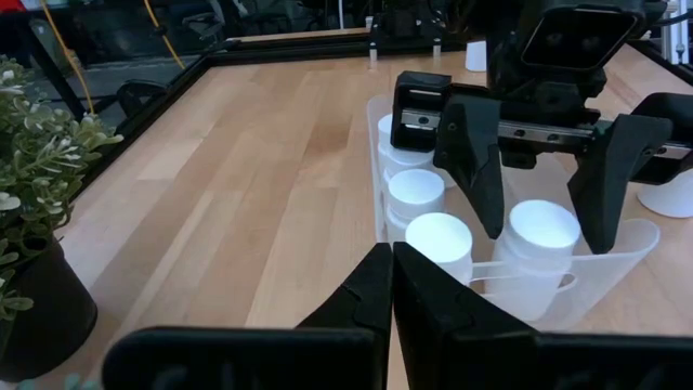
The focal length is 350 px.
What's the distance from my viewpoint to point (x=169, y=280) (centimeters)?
About 28.0 cm.

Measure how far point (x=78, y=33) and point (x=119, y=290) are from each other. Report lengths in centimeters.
About 386.1 cm.

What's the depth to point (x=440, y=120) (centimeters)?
About 21.8 cm.

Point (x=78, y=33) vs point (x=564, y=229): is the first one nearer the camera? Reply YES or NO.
NO.

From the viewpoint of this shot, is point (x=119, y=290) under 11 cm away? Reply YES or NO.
NO.

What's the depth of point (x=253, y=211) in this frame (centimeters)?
About 33.4 cm.

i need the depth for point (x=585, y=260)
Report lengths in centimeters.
About 17.7 cm.

